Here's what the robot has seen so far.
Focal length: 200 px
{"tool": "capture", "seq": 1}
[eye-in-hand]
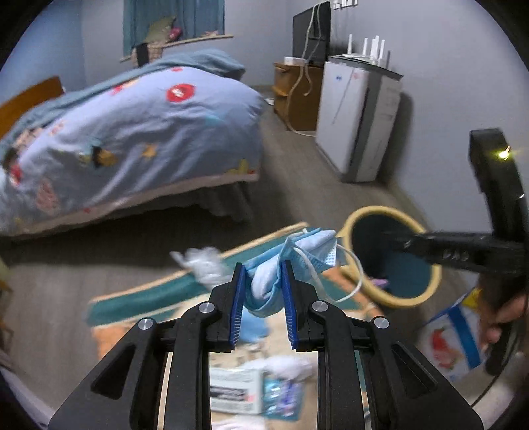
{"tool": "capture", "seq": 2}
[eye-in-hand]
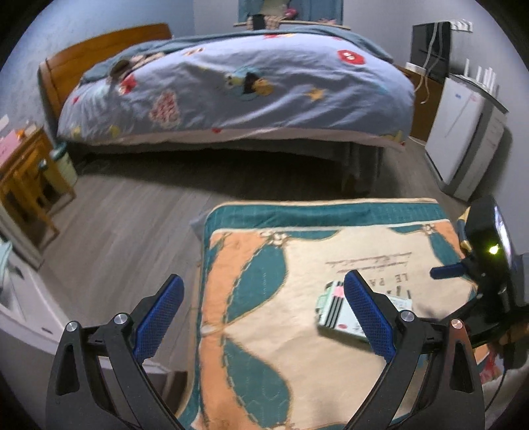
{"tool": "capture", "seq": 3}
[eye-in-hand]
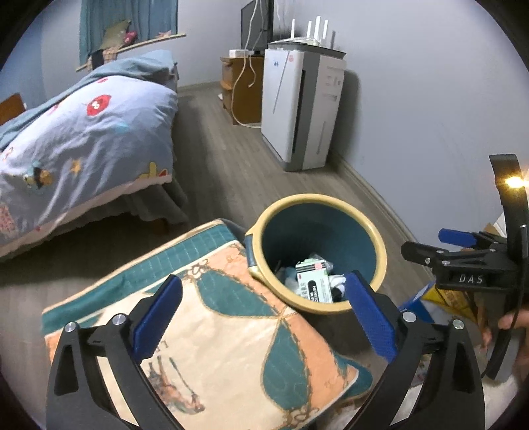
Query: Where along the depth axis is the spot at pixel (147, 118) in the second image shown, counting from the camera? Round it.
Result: 25 inches
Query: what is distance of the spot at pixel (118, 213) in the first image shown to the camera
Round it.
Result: 22 inches
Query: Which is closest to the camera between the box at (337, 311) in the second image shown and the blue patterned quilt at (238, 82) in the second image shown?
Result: the box
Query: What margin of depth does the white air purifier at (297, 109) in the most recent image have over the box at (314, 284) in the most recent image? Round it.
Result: 12 inches
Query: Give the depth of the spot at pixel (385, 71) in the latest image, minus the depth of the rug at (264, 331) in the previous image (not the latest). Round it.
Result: 11 inches
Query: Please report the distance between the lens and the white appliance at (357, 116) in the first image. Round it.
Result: 28 inches
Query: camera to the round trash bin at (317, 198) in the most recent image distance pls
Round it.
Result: 17 inches
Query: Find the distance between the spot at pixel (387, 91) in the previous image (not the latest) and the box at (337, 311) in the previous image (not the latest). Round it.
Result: 20 inches
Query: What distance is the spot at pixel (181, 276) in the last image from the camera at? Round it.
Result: 13 inches
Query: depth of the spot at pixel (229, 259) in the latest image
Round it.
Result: 14 inches
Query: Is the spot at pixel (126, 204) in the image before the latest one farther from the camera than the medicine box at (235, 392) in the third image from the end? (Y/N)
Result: Y
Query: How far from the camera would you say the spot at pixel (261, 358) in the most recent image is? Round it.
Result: 10 inches
